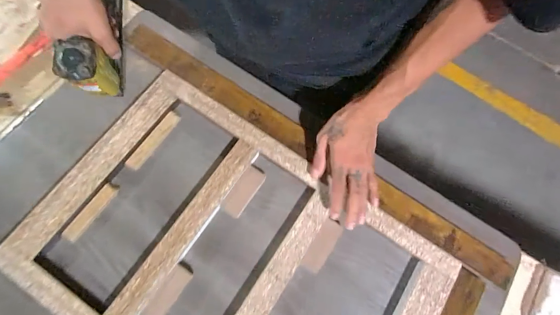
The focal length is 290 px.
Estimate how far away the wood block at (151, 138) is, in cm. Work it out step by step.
Edge pixels: (177, 113), (129, 168)
Actual span: about 11.7 cm
Apparent span = sqrt((177 - 129)^2 + (168 - 113)^2) = 73 px
Depth = focal length * actual span / apparent span = 290 * 11.7 / 73 = 46.5 cm
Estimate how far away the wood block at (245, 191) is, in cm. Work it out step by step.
Edge pixels: (259, 168), (227, 213)
Actual span: about 8.6 cm
Apparent span = sqrt((259 - 227)^2 + (213 - 168)^2) = 55 px
Depth = focal length * actual span / apparent span = 290 * 8.6 / 55 = 45.3 cm
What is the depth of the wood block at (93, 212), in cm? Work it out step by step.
Edge pixels: (115, 184), (66, 239)
Actual span: about 10.9 cm
Apparent span = sqrt((115 - 66)^2 + (239 - 184)^2) = 74 px
Depth = focal length * actual span / apparent span = 290 * 10.9 / 74 = 42.7 cm
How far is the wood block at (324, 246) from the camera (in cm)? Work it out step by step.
Edge pixels: (337, 221), (308, 270)
Actual span: about 8.6 cm
Apparent span = sqrt((337 - 308)^2 + (270 - 221)^2) = 57 px
Depth = focal length * actual span / apparent span = 290 * 8.6 / 57 = 43.8 cm
